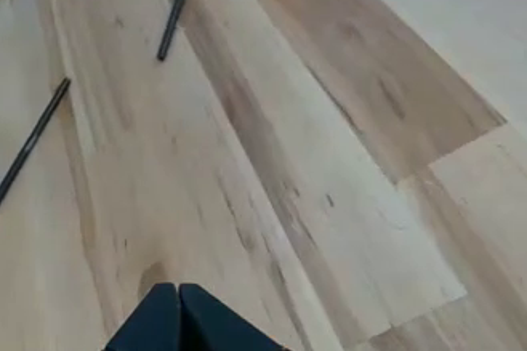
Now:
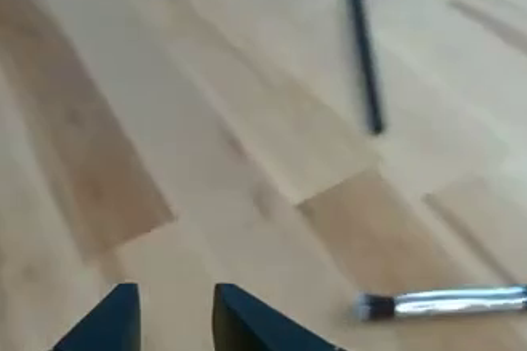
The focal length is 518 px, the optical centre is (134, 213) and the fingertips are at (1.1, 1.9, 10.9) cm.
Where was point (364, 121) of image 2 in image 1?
out of view
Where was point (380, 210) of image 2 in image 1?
out of view
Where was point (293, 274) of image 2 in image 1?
out of view
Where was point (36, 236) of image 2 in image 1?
[328, 164]
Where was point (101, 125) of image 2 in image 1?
[384, 32]
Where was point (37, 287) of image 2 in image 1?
[338, 215]
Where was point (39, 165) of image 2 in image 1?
[319, 89]
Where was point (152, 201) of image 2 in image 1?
[469, 104]
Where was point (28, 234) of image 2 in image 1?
[319, 163]
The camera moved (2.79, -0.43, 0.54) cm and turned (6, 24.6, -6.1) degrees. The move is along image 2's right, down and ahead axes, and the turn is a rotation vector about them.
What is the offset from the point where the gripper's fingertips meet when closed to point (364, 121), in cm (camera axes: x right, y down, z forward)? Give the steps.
In image 1: out of view, so can't triangulate
Depth by eye ≈ 23.0 cm
Right of the camera = (x - centre x) · depth / focal length = (364 - 134) · 23.0 / 518 = 10.2 cm
Down from the camera = (y - centre y) · depth / focal length = (121 - 213) · 23.0 / 518 = -4.1 cm
Offset = (right, down, depth) - fingertips = (10.2, -4.1, 23.0) - (1.1, 1.9, 10.9) = (9.1, -6.0, 12.1) cm
Between the fingers? no
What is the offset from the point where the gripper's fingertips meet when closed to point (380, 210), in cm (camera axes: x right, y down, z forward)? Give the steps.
In image 1: out of view, so can't triangulate
Depth by eye ≈ 20.3 cm
Right of the camera = (x - centre x) · depth / focal length = (380 - 134) · 20.3 / 518 = 9.6 cm
Down from the camera = (y - centre y) · depth / focal length = (210 - 213) · 20.3 / 518 = -0.1 cm
Offset = (right, down, depth) - fingertips = (9.6, -0.1, 20.3) - (1.1, 1.9, 10.9) = (8.5, -2.0, 9.4) cm
Between the fingers? no
